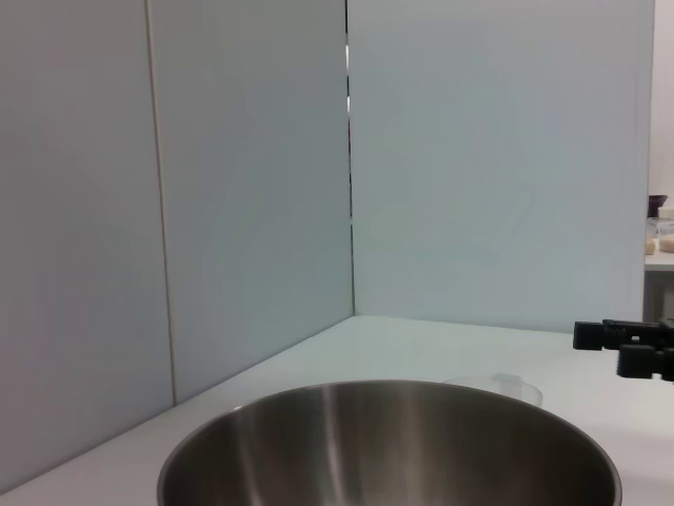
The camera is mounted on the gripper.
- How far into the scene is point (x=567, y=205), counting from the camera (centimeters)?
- 83.6 cm
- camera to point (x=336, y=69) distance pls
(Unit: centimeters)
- 90.9 cm
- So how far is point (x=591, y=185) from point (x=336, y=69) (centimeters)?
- 37.7 cm
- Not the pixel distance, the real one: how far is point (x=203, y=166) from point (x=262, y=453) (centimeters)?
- 36.0 cm
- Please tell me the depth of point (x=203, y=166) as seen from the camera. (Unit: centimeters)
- 66.0 cm
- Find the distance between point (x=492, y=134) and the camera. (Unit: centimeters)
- 86.4 cm
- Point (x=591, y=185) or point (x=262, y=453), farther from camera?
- Point (x=591, y=185)
